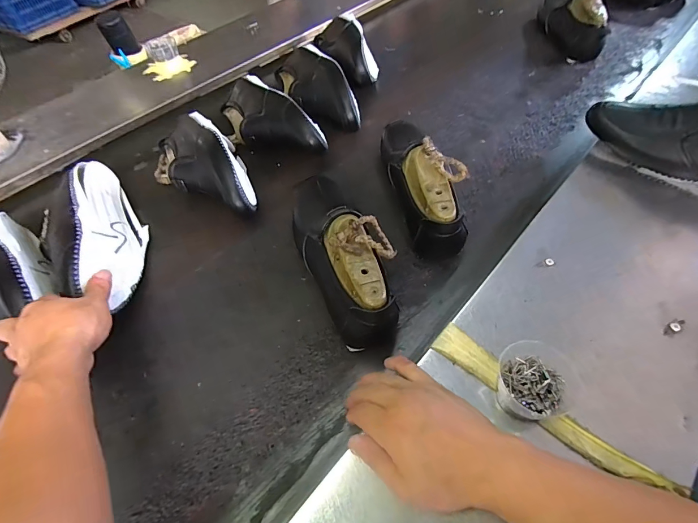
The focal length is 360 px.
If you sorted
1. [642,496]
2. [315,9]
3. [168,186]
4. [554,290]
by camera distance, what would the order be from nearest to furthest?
[642,496] → [554,290] → [168,186] → [315,9]

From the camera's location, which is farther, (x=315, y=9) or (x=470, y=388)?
(x=315, y=9)

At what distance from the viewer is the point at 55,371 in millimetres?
291

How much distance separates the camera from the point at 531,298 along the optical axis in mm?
403

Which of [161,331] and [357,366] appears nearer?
[357,366]

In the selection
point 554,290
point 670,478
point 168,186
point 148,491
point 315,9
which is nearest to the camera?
point 670,478

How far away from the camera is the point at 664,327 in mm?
376

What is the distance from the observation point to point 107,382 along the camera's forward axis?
1.366ft

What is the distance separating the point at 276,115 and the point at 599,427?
0.587 metres

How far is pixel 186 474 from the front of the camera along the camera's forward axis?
35.3cm

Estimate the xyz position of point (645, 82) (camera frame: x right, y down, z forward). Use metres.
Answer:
(0.556, -0.336, 0.684)

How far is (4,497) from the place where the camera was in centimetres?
21.0

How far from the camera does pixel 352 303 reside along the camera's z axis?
0.387 metres

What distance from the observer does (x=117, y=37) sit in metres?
0.912

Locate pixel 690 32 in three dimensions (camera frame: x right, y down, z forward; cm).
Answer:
(70.7, -47.5, 75.4)

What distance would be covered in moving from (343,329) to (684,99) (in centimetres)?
69.5

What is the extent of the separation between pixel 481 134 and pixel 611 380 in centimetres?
44.9

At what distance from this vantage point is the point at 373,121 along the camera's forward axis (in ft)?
2.333

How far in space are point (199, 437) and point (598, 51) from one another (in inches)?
38.68

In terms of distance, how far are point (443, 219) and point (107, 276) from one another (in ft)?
1.321

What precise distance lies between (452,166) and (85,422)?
435mm

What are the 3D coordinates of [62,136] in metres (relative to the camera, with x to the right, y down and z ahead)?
(-0.534, -0.234, 0.679)

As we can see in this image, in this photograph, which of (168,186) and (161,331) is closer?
(161,331)
